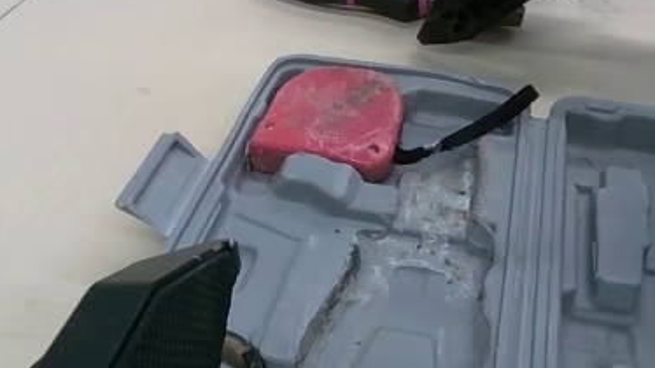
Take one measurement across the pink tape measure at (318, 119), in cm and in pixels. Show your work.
True size ~ 5.9 cm
Endpoints: (264, 115), (402, 126)
Size in the image = sqrt((402 - 264)**2 + (126 - 115)**2) = 138 px
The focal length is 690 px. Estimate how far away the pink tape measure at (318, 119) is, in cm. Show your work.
Depth = focal length * true size / size in the image = 690 * 5.9 / 138 = 29.5 cm
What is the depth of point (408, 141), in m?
0.312
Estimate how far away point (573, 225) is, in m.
0.265
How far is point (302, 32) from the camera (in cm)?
38.9
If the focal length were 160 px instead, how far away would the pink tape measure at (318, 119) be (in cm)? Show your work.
Depth = focal length * true size / size in the image = 160 * 5.9 / 138 = 6.8 cm
